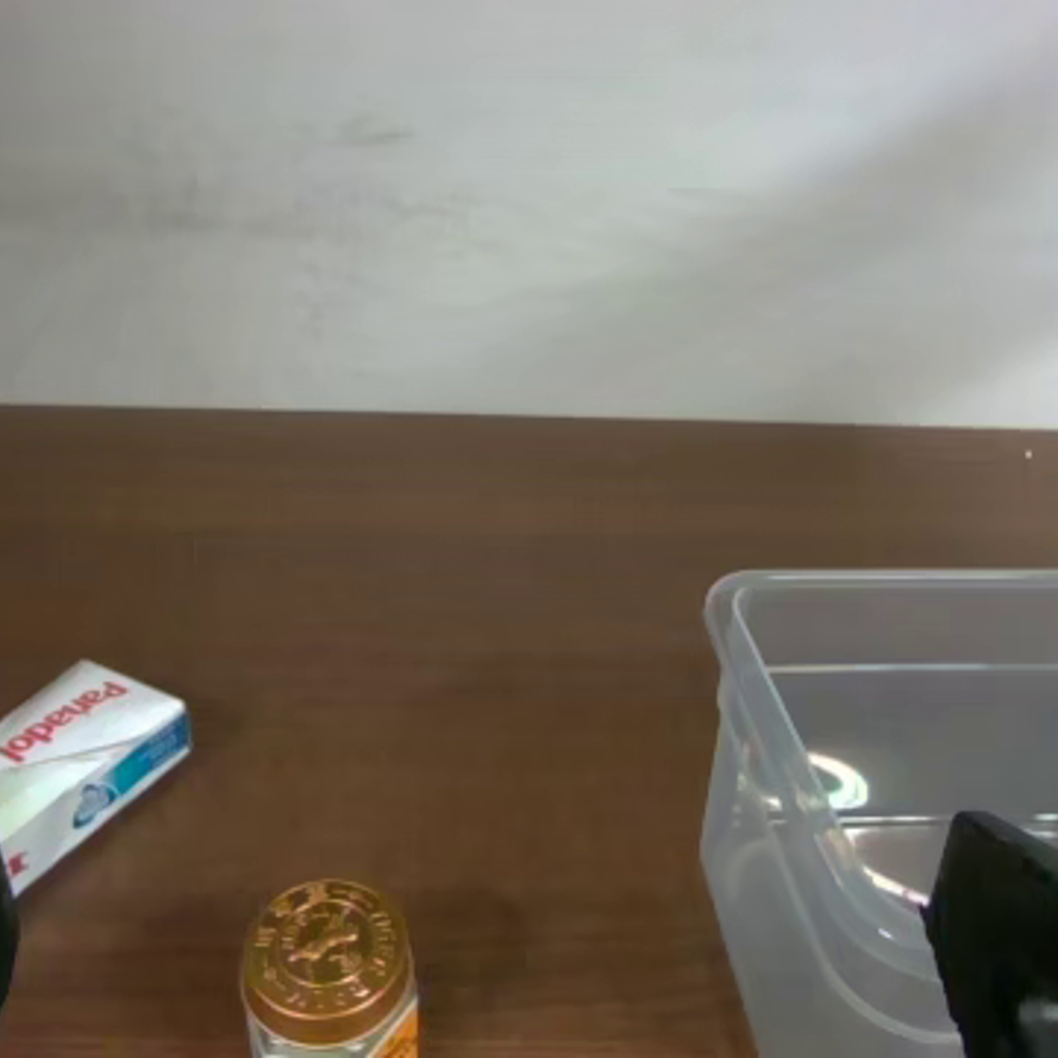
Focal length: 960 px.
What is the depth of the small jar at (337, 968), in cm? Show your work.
Real size ≈ 4.0 cm
Endpoints: (242, 968), (412, 968)
Apparent size = 412 - 242 = 170 px
Depth = focal length · real size / apparent size = 960 · 4.0 / 170 = 22.6 cm
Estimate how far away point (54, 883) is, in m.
0.299
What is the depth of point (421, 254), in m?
0.598
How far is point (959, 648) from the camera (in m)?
0.299
